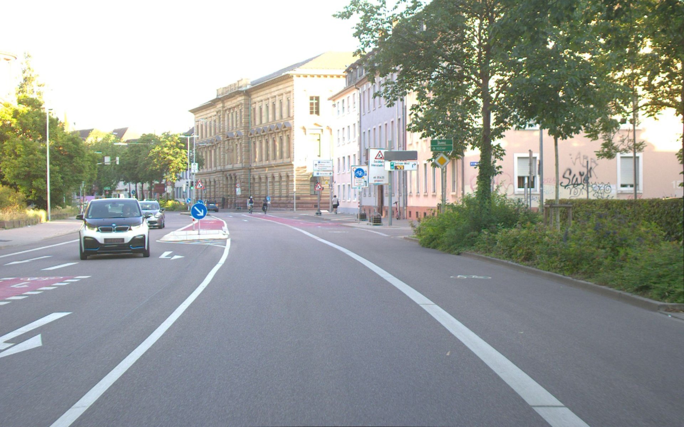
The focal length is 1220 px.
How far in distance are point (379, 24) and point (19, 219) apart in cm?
3130

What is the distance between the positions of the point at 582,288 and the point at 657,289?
3066 millimetres

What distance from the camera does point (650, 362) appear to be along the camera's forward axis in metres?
11.6

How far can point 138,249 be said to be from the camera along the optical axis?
31834mm

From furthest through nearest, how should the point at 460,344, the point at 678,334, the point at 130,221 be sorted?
the point at 130,221
the point at 678,334
the point at 460,344

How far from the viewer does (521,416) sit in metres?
8.61

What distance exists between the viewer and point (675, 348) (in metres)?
12.7

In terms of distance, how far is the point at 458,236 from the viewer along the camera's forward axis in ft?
116

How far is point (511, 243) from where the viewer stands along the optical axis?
98.8ft

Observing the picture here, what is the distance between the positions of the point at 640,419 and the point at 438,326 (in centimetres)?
611

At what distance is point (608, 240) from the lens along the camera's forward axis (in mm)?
22581

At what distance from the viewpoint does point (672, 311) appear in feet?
54.3

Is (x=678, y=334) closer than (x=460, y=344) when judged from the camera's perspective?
No

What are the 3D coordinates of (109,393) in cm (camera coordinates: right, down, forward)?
(-179, 142, 950)

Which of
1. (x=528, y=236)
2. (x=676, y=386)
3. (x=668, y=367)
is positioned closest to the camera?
(x=676, y=386)

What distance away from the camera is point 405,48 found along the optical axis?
35.6m

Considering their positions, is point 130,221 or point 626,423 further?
point 130,221

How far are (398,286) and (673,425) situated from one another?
41.6ft

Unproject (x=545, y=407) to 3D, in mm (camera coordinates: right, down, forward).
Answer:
(1508, 1446, 8924)

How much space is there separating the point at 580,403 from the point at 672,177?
5837 centimetres

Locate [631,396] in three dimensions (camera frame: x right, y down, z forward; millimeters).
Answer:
(2271, 1446, 9498)

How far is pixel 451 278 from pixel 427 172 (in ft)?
182

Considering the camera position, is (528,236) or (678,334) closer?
(678,334)
